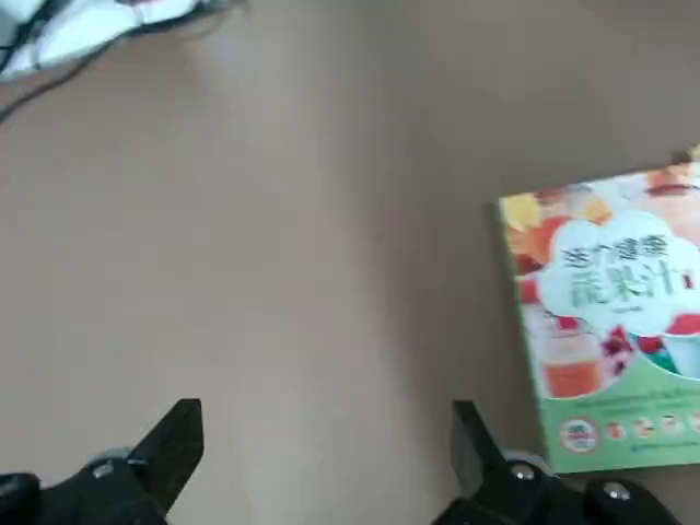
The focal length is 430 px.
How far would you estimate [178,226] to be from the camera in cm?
43.3

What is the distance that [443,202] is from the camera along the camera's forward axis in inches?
15.85

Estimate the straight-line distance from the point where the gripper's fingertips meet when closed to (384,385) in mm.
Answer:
242

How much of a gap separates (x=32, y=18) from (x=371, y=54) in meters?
0.396

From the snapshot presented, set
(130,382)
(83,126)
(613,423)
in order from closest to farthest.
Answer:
(613,423) < (130,382) < (83,126)

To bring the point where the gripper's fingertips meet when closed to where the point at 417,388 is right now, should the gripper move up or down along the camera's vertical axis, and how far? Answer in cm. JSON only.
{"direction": "down", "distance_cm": 5.8}

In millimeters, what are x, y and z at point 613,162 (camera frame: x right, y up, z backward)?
(241, 98, -389)

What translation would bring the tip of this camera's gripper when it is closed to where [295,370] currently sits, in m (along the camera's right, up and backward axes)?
(-0.044, -0.045, -0.244)

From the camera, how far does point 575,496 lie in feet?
0.311

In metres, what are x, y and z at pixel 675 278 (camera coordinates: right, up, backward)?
(0.275, -0.008, -0.358)

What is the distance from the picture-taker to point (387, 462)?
0.379 meters

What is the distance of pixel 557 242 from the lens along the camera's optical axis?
37.5 centimetres

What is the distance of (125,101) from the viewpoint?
1.510 feet

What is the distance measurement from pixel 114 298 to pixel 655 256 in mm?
511

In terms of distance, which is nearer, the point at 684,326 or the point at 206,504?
the point at 684,326

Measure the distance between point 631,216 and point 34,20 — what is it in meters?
0.664

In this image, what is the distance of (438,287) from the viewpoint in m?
0.393

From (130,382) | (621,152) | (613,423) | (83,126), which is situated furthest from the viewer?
(83,126)

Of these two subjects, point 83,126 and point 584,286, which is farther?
point 83,126

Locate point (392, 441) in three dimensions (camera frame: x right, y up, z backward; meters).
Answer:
(0.036, -0.156, -0.381)

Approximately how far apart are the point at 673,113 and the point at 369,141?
28.1 cm

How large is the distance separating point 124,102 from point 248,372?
1.062ft

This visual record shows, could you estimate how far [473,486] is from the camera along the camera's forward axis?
0.362 feet

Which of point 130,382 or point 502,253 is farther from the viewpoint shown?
point 130,382

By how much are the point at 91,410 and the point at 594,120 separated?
563mm

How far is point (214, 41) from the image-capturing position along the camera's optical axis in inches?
17.95

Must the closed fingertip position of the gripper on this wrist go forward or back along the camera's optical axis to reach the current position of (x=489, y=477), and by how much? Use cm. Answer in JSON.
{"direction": "back", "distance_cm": 6.1}
